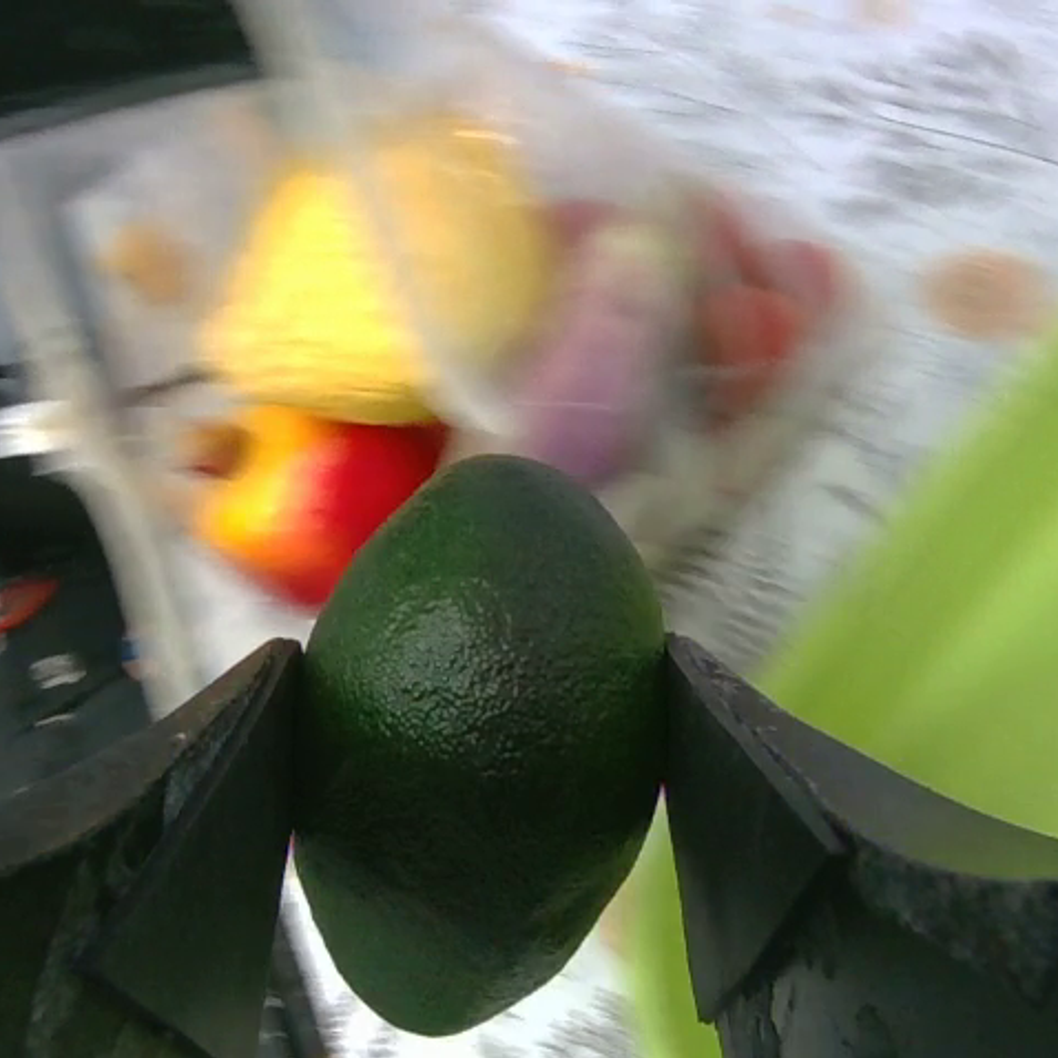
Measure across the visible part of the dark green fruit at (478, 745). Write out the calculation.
Real size ≈ 4.9 cm
Endpoints: (297, 740), (662, 752)
Apparent size = √((662 - 297)² + (752 - 740)²) = 365 px
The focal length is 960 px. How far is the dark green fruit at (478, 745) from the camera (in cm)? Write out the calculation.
Depth = focal length × real size / apparent size = 960 × 4.9 / 365 = 12.9 cm
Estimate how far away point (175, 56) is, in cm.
17.0
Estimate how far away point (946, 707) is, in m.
0.301
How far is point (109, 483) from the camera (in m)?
0.470
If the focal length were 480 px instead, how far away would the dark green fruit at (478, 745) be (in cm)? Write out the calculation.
Depth = focal length × real size / apparent size = 480 × 4.9 / 365 = 6.4 cm
